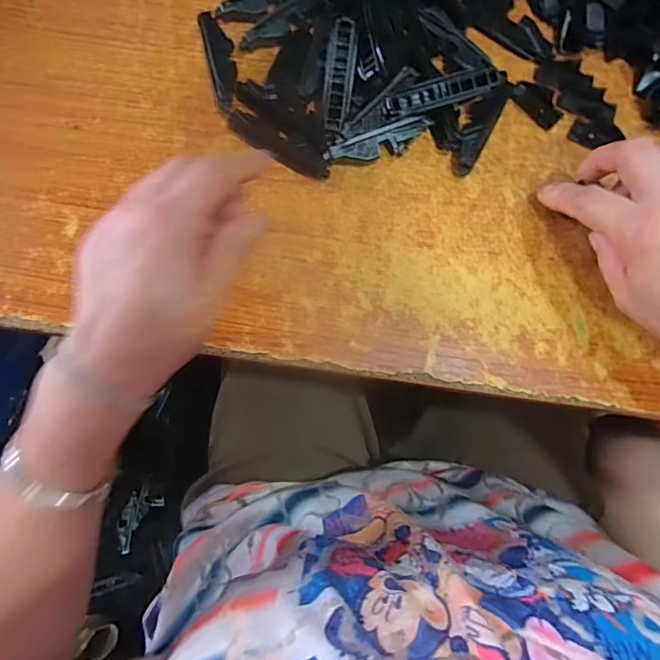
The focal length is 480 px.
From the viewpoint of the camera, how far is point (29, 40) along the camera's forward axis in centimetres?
34.6

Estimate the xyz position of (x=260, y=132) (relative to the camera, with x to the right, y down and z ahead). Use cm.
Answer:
(-5.0, -14.2, 33.4)

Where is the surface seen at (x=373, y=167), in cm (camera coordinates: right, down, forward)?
(3.1, -11.9, 34.4)

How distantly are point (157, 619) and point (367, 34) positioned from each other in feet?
1.583

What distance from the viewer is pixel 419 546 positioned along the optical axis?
274 millimetres

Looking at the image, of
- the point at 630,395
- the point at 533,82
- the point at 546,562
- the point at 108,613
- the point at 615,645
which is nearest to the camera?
the point at 615,645

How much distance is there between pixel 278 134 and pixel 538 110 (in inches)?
7.64

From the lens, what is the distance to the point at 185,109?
34.4 cm

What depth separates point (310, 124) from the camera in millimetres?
336

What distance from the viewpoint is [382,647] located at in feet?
0.720

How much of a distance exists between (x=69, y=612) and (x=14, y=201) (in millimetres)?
263

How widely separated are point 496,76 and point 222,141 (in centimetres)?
19.6

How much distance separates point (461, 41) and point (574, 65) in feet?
0.295

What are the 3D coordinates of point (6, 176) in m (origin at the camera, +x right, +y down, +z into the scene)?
(-0.230, -0.110, 0.326)

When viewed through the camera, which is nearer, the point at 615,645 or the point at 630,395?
the point at 615,645

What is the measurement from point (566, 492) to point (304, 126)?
15.60 inches

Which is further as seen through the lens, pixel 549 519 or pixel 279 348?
pixel 549 519

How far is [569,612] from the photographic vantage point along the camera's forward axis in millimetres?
227

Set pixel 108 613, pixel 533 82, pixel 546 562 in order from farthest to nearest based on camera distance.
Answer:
pixel 108 613 > pixel 533 82 > pixel 546 562

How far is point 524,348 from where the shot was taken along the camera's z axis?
1.075 ft

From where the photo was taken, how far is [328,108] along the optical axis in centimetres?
33.7

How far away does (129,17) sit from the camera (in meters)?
0.356
